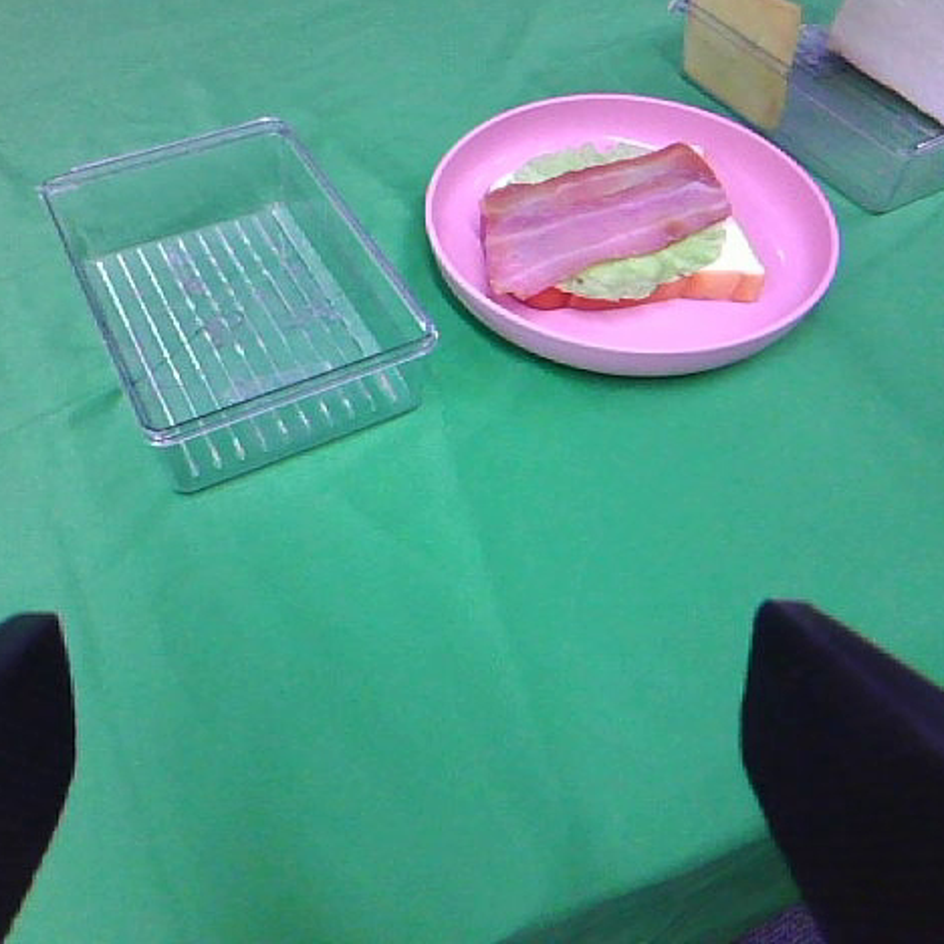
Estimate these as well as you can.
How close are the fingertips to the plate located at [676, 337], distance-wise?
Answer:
About 406 mm
